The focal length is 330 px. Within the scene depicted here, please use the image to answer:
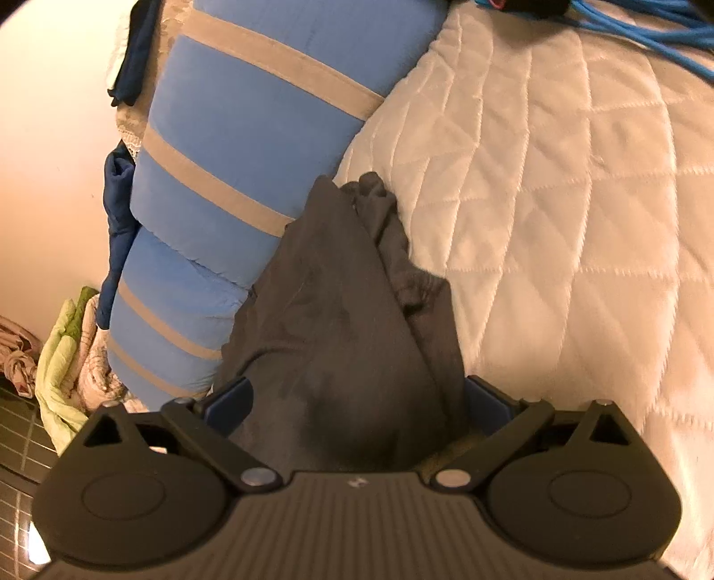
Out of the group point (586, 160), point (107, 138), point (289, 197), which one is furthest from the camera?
point (107, 138)

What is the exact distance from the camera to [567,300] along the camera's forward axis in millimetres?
118

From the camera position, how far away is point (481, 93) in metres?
0.203

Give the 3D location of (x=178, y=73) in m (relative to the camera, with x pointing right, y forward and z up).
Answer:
(-0.253, 0.347, 0.328)

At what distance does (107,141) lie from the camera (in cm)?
66.2

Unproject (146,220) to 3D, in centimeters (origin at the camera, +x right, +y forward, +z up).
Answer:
(-39.6, 53.6, 15.5)

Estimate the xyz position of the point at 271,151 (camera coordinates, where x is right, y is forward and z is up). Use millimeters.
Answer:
(-112, 409, 203)

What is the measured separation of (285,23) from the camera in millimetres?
291

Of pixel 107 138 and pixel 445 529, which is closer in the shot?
pixel 445 529

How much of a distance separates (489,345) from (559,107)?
0.459 feet

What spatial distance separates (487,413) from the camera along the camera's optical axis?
105mm

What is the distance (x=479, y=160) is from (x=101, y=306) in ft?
3.129

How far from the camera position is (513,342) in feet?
0.449

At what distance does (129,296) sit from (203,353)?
0.746ft

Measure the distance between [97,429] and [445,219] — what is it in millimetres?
206

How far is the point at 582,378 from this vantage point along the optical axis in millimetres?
103

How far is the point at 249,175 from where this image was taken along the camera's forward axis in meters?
0.435

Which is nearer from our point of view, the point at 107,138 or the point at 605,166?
the point at 605,166

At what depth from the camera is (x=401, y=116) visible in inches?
11.26

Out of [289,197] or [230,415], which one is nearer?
[230,415]

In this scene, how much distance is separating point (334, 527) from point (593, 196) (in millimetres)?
154

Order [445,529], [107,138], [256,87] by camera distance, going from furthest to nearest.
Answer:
[107,138], [256,87], [445,529]

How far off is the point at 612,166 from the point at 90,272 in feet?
4.662
